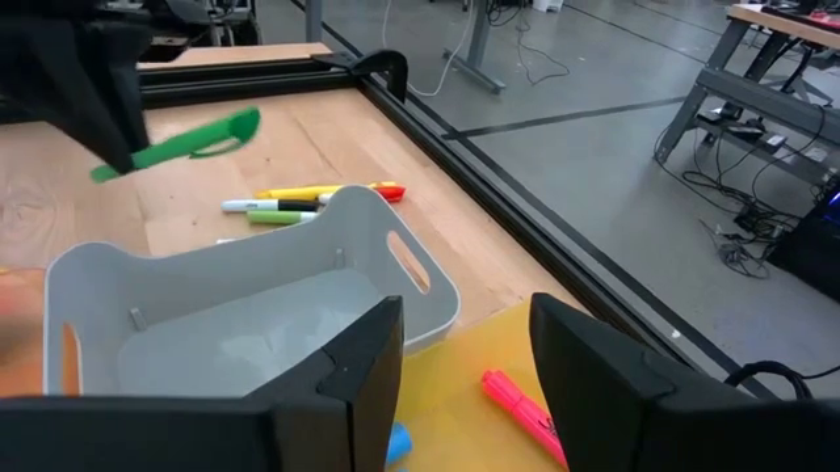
planar fingertip move to the yellow tray at (467, 437) = right by 18 millimetres and down by 153 millimetres
fingertip advance needed to reach the yellow tray at (467, 437) = 108 millimetres
